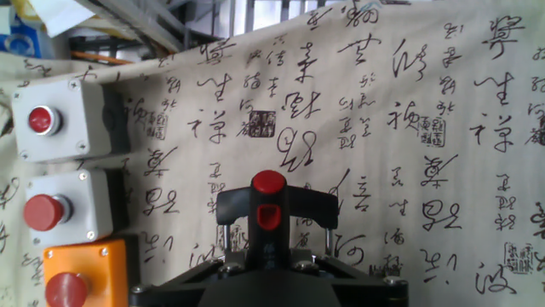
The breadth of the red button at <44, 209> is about 3 centimetres.
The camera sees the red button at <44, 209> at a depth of 36 centimetres.
